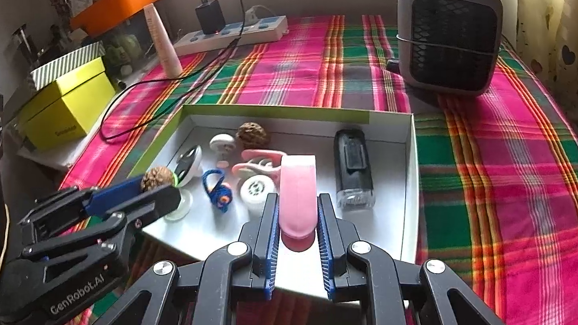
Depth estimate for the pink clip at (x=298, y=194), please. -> 111 mm
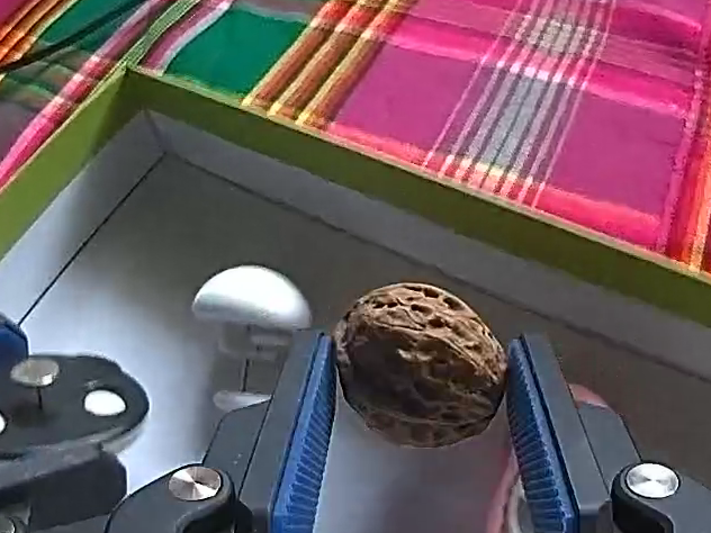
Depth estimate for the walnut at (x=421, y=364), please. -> 110 mm
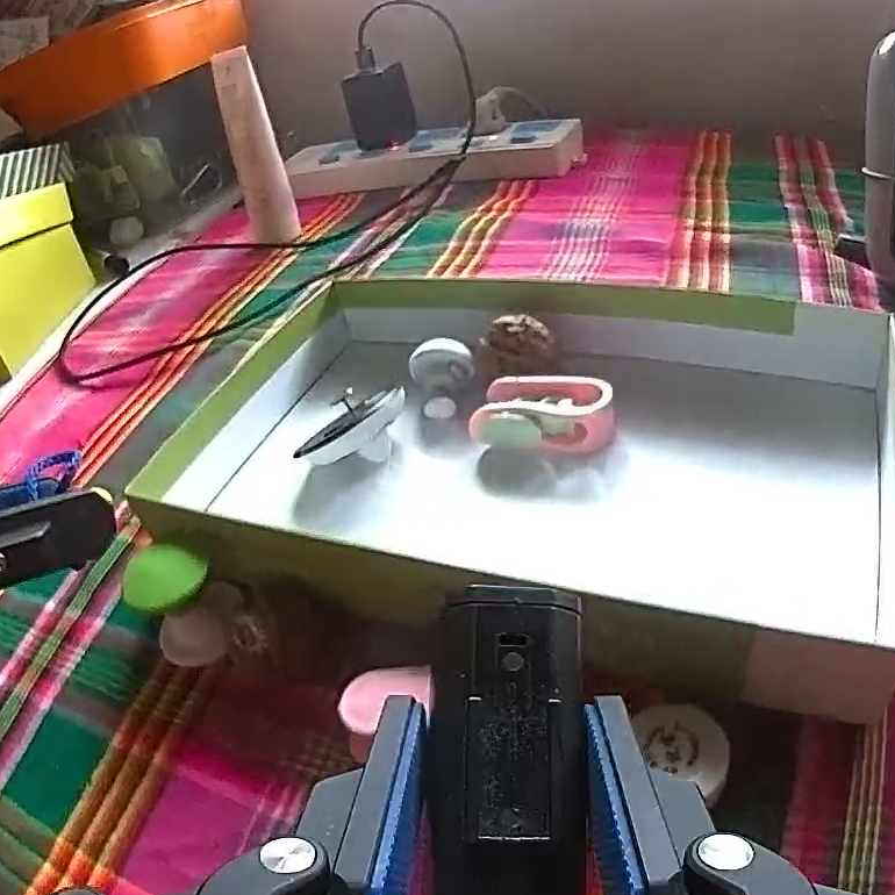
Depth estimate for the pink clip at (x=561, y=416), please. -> 238 mm
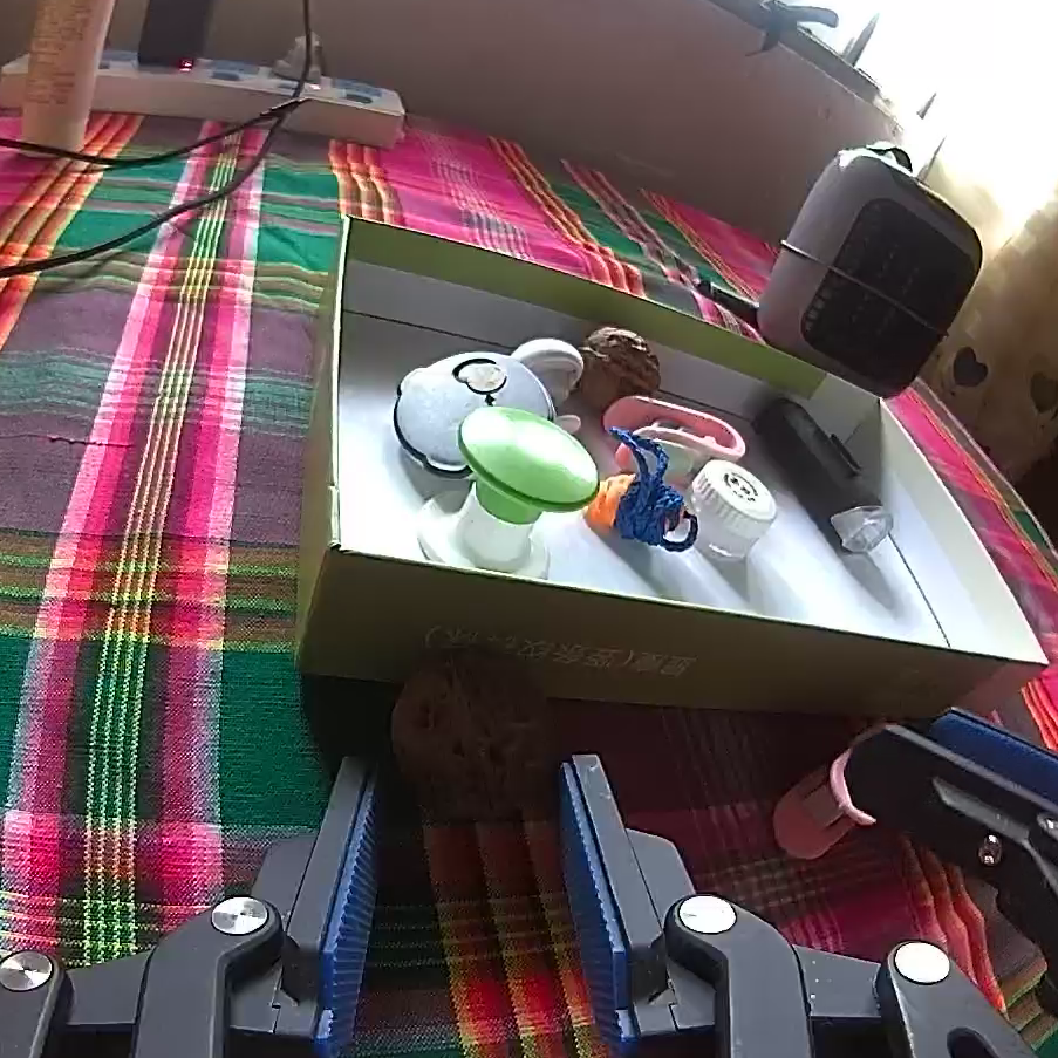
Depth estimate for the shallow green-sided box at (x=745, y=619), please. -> 138 mm
